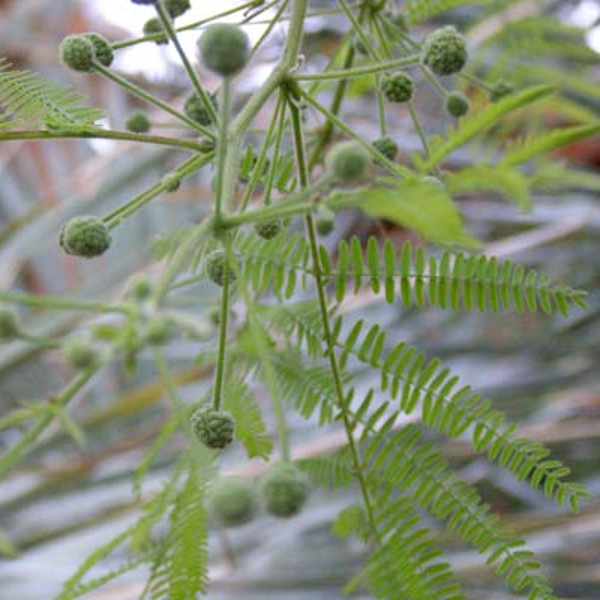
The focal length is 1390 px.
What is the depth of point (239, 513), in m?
0.202
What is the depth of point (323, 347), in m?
0.226
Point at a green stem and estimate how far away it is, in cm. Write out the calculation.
Pixel: (327, 320)
Opposite edges: (288, 107), (375, 533)
Apparent span = sqrt((375 - 288)**2 + (533 - 107)**2) = 435 px
Actual span ~ 6.9 cm
Distance from the camera = focal length * actual span / apparent span = 1390 * 6.9 / 435 = 22.0 cm
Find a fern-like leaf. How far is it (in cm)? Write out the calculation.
Pixel: (444, 279)
Opposite edges: (324, 261), (582, 297)
Apparent span = sqrt((582 - 324)**2 + (297 - 261)**2) = 260 px
Actual span ~ 4.0 cm
Distance from the camera = focal length * actual span / apparent span = 1390 * 4.0 / 260 = 21.4 cm
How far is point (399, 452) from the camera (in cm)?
22.3
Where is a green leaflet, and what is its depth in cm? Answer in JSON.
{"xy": [18, 89], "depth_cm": 21.9}
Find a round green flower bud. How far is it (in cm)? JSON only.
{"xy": [284, 489], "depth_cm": 19.9}
